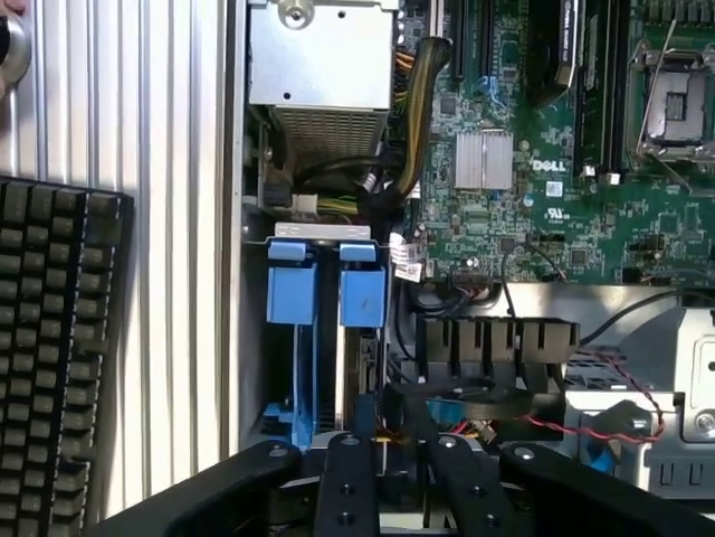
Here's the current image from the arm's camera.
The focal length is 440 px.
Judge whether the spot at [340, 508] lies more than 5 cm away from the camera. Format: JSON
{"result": true}

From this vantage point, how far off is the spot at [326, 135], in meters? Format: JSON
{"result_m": 0.240}

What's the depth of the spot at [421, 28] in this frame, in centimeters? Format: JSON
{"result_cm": 33.6}

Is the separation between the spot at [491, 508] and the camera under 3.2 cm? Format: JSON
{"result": false}

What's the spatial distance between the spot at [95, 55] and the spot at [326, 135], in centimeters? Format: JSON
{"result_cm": 24.7}

